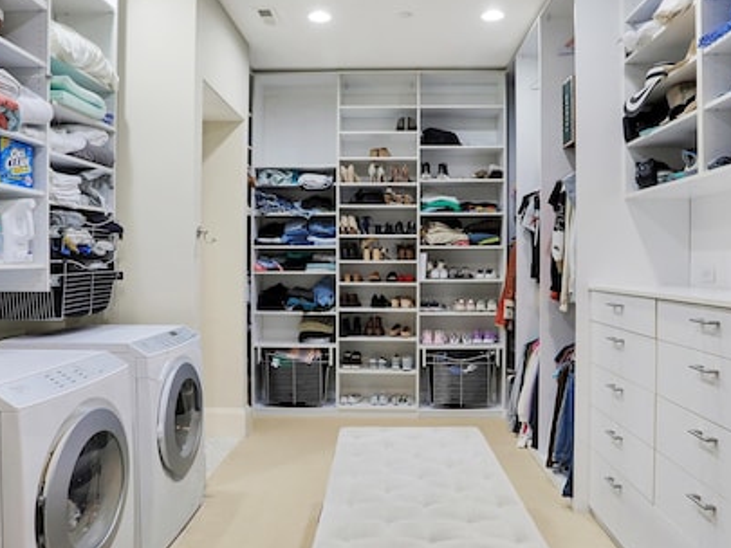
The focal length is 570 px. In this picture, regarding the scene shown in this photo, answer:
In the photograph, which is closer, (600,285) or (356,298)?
(600,285)

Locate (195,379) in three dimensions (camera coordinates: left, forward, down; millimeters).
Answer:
(771, 2616, 481)

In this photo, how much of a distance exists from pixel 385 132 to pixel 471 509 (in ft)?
11.0

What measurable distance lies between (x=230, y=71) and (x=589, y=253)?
2429 millimetres

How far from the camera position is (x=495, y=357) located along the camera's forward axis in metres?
4.38

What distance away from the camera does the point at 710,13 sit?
191 cm

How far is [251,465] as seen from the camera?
3.32 meters

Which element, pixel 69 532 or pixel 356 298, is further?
pixel 356 298

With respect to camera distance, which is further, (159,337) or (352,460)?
(159,337)

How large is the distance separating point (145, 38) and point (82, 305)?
144cm

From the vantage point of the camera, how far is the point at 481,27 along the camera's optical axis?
11.9 feet

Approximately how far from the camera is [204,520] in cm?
263

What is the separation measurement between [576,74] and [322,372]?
2829mm

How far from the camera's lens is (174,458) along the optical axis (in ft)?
7.73

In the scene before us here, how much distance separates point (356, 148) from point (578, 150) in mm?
2374

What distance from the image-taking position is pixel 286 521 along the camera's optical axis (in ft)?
8.53

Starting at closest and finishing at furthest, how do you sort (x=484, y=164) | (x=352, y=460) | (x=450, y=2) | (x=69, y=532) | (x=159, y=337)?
(x=69, y=532)
(x=352, y=460)
(x=159, y=337)
(x=450, y=2)
(x=484, y=164)

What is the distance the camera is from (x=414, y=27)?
11.9 feet

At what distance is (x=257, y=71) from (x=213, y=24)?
4.00 ft

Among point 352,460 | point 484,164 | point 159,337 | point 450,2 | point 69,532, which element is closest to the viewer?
point 69,532

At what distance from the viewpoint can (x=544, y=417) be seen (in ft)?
10.4

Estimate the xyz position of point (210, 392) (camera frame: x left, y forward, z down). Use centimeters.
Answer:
(106, 393, 81)

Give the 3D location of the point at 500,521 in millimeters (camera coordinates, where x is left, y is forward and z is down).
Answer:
(-373, 1559, 682)
